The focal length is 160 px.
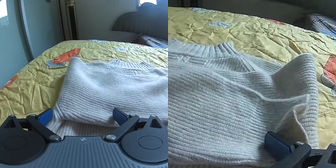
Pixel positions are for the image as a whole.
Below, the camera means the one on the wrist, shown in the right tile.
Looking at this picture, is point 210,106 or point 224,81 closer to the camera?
point 210,106

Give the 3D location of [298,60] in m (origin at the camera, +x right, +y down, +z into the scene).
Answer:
(0.066, -0.033, 0.218)

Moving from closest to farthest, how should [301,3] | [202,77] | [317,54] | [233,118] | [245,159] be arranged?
[245,159] → [233,118] → [202,77] → [317,54] → [301,3]

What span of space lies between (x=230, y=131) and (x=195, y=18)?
1.543ft

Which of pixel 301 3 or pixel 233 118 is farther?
pixel 301 3

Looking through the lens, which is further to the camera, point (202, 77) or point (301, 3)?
point (301, 3)

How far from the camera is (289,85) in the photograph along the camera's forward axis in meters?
0.198

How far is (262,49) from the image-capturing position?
352 mm

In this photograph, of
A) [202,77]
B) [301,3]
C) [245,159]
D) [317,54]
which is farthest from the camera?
[301,3]

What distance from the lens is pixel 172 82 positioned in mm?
177

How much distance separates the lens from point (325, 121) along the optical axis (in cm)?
21.0

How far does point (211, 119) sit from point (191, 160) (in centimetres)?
4.9

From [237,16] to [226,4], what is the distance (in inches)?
33.46

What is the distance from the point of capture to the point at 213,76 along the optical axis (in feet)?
0.661

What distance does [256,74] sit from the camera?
0.233m

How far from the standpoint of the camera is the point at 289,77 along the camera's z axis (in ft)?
0.681

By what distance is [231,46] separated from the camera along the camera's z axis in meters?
0.316

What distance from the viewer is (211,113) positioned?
0.162m

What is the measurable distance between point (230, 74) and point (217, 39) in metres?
0.172

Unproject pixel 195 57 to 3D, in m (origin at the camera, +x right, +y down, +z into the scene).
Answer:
(-0.097, -0.048, 0.273)

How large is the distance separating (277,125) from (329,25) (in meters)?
0.886

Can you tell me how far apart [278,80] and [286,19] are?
124.3 centimetres

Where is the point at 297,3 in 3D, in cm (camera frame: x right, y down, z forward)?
(40.3, -65.7, 120.3)
